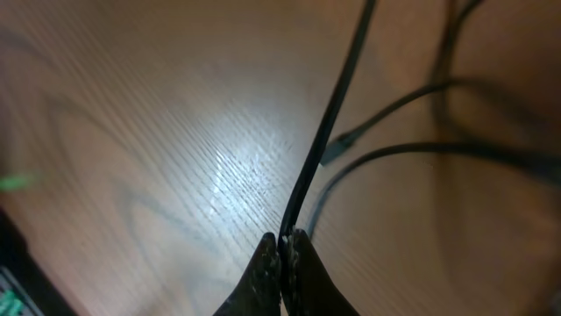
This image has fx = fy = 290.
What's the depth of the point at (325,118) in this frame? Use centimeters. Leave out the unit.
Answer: 19.3
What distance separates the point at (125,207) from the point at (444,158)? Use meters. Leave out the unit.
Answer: 0.261
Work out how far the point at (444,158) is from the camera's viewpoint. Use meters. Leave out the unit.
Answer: 0.175
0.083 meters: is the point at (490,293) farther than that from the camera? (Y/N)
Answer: Y
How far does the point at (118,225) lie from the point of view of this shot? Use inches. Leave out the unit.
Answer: 10.5
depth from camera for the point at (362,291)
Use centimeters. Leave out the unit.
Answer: 20.6
